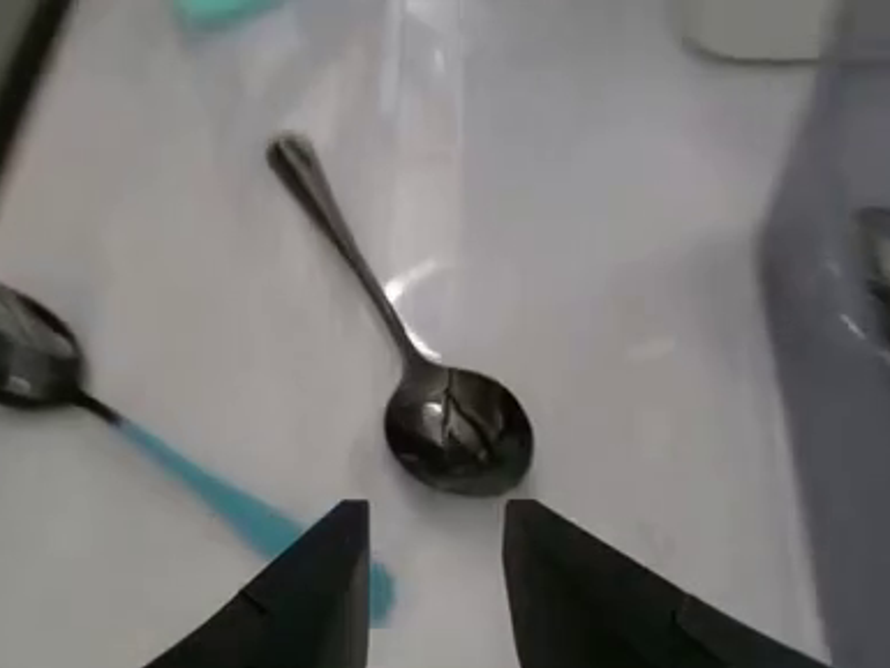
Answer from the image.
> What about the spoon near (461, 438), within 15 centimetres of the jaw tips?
Yes.
